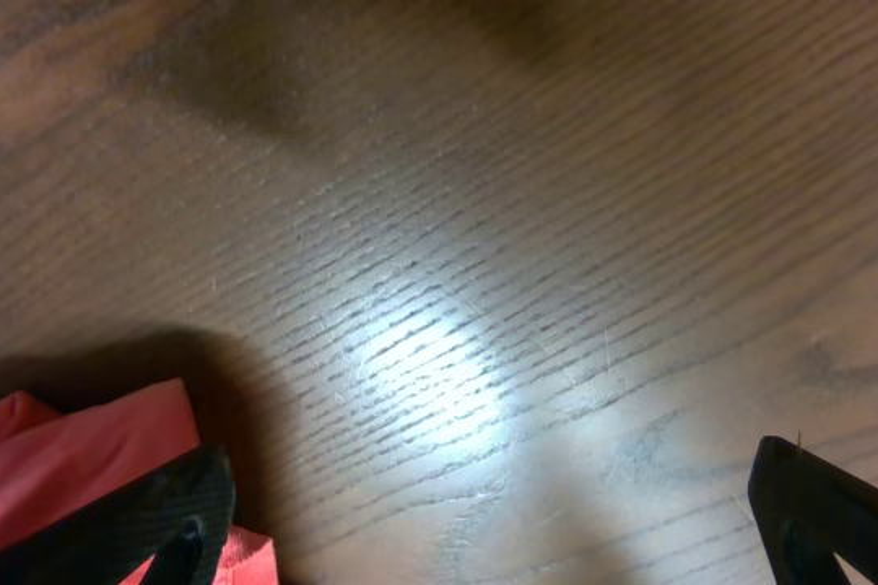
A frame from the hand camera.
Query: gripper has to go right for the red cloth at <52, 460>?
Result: no
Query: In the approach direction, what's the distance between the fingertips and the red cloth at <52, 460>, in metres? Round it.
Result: Looks like 0.04m.
